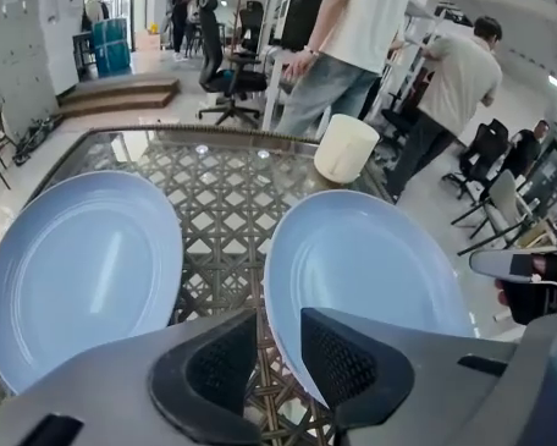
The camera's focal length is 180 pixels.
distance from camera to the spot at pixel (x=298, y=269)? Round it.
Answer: About 19 cm.
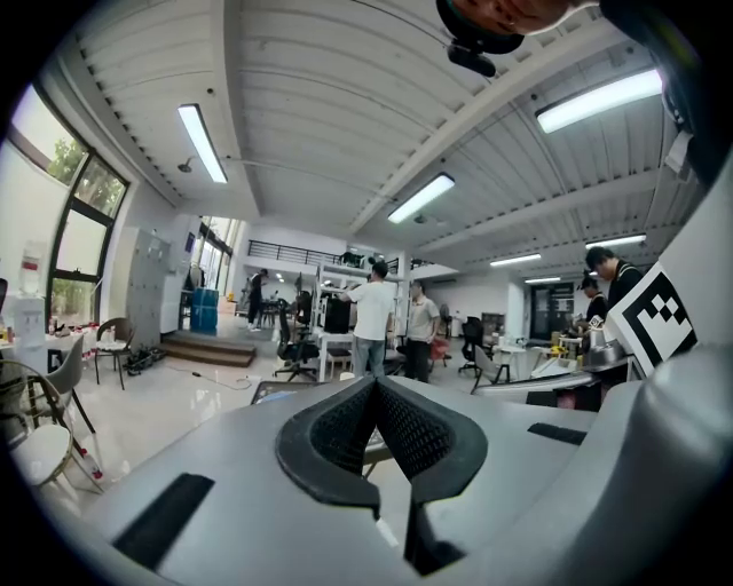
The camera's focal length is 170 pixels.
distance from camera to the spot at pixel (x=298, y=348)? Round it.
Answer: About 225 cm.
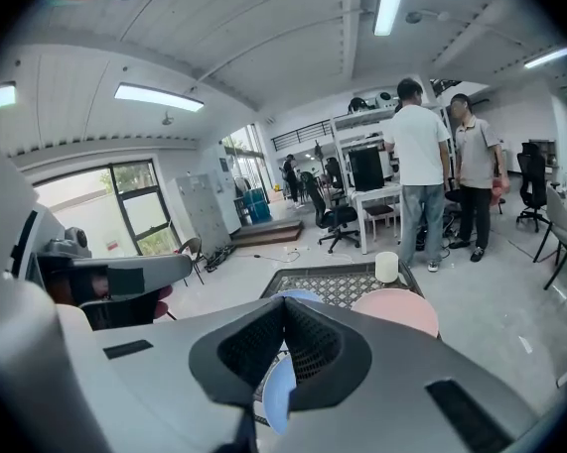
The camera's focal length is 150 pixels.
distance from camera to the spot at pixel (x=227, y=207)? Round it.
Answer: About 369 cm.
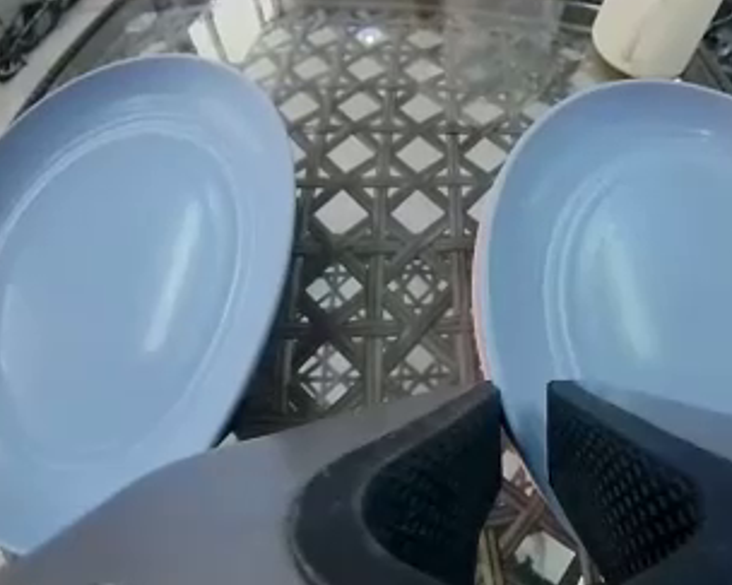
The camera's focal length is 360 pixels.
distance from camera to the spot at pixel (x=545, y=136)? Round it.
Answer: About 12 cm.
